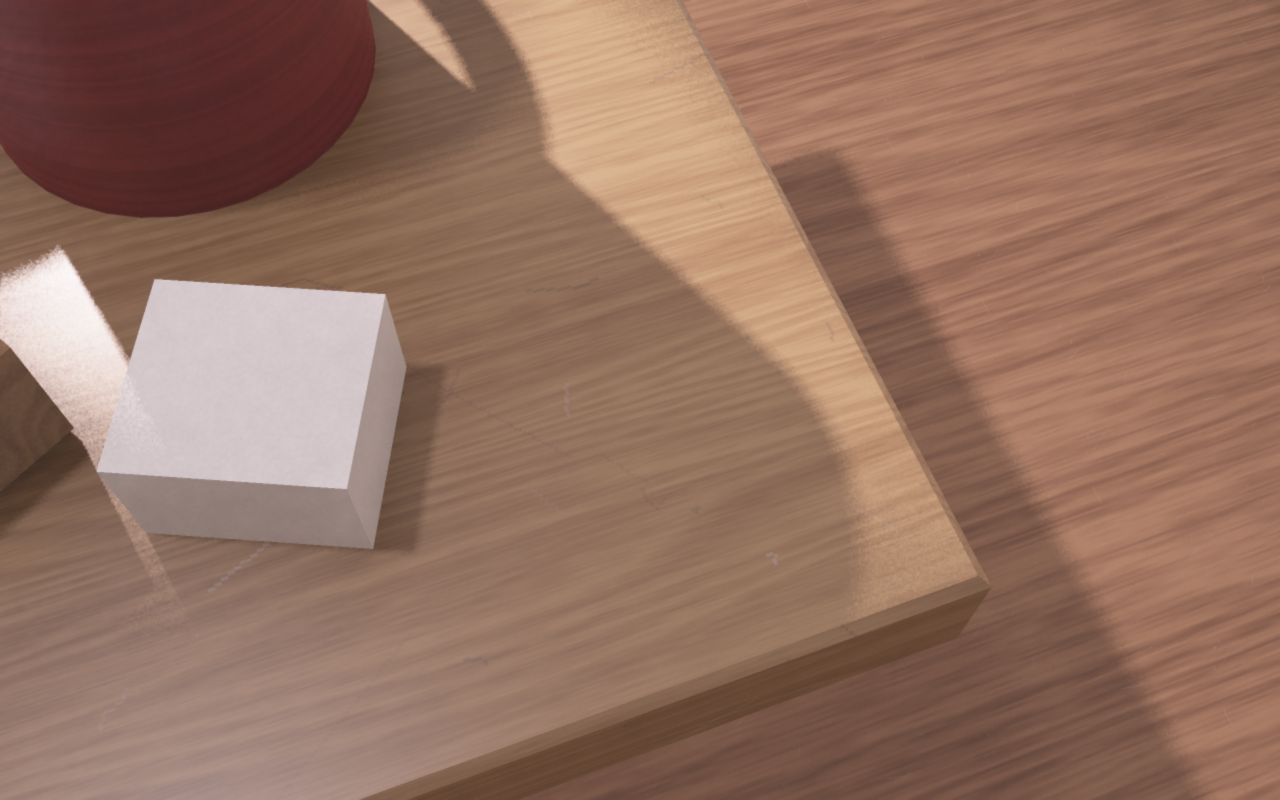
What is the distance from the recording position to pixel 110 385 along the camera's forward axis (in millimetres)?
231

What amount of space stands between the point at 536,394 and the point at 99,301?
0.083 meters

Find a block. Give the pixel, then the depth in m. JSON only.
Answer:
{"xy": [257, 414], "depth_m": 0.202}

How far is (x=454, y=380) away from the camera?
0.232m

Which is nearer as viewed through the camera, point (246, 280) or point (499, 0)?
point (246, 280)

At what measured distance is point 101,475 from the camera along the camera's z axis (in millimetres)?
198

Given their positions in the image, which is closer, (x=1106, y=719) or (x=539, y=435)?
(x=539, y=435)

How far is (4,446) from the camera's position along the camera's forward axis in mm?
213

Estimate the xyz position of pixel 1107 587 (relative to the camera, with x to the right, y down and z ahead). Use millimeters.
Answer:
(319, 128, 896)

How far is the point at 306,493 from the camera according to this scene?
199 millimetres

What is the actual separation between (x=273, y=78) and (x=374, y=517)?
0.081 m

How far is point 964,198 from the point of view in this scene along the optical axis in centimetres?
105.6

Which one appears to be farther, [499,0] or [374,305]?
[499,0]

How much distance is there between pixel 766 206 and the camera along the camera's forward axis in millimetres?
251

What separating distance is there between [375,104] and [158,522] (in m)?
0.097

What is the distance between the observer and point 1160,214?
1050 millimetres

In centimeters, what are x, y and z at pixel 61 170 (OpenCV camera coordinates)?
(-10.6, -4.2, 24.0)

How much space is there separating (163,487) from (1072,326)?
896 mm
